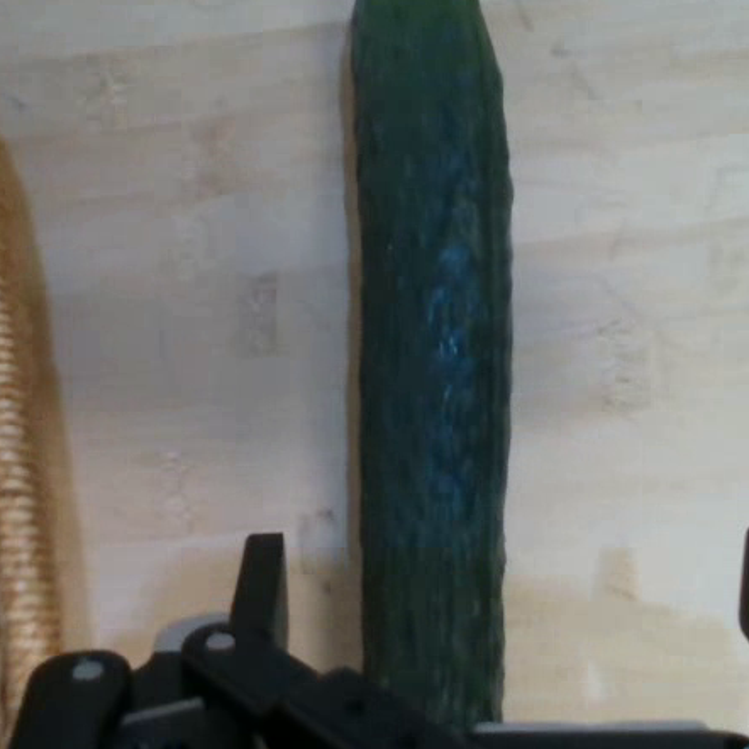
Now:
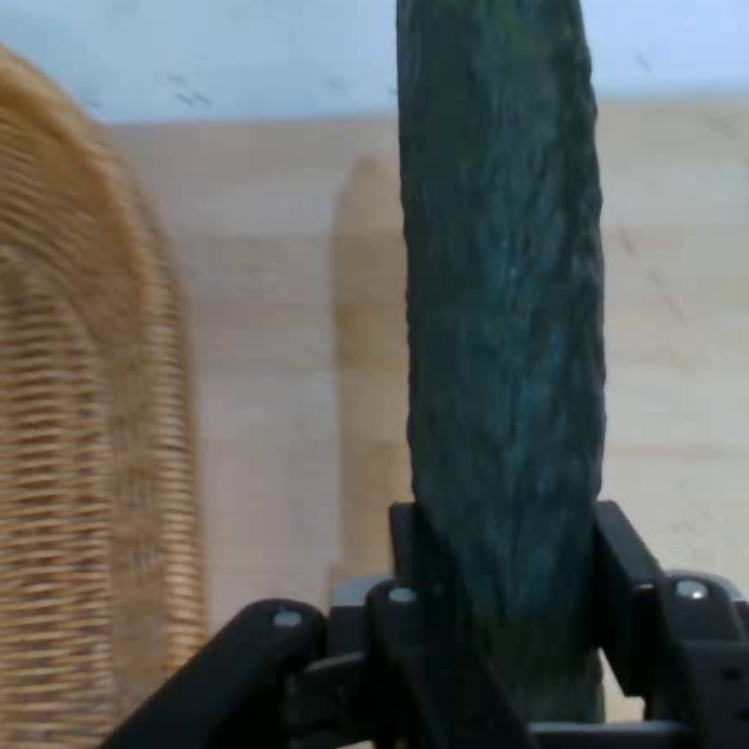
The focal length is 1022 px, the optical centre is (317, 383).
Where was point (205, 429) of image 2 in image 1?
[54, 286]
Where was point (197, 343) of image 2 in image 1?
[34, 188]
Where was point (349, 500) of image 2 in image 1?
[229, 349]
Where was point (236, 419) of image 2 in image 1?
[88, 271]
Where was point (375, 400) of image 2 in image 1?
[248, 231]
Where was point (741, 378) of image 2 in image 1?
[664, 157]
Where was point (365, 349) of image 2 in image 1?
[231, 174]
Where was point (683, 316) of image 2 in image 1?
[593, 93]
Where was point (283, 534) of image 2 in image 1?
[156, 396]
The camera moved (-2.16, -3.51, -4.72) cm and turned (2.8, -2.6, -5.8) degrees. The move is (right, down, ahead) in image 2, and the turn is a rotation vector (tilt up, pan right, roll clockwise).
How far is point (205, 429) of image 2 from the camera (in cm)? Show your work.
In image 1: (54, 286)
Lens distortion: small
Corrected for the turn = (54, 286) rotated by (-2.8, 2.6, 5.8) degrees = (112, 314)
Disparity in y = 314 - 429 = -115 px
Pixels from centre = 314 - 383 = -69 px
Depth = (focal length * move down - pixels from centre * move ahead) / disparity = (1022 * (-3.51) - (-69) * (-4.72)) / (-115) = (-3587.22 - 325.68) / (-115) = -3912.9 / (-115) = 34.0 cm
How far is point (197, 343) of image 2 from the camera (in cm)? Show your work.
In image 1: (34, 188)
Lens distortion: small
Corrected for the turn = (34, 188) rotated by (-2.8, 2.6, 5.8) degrees = (104, 216)
Disparity in y = 216 - 343 = -127 px
Pixels from centre = 216 - 383 = -167 px
Depth = (focal length * move down - pixels from centre * move ahead) / disparity = (1022 * (-3.51) - (-167) * (-4.72)) / (-127) = (-3587.22 - 788.24) / (-127) = -4375.46 / (-127) = 34.5 cm
